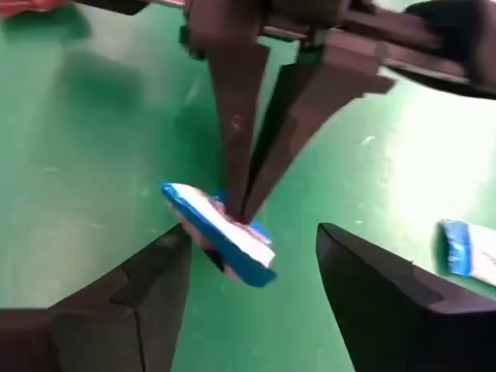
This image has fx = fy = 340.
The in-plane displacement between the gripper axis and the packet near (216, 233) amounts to 15 millimetres to the left and 5 millimetres up.
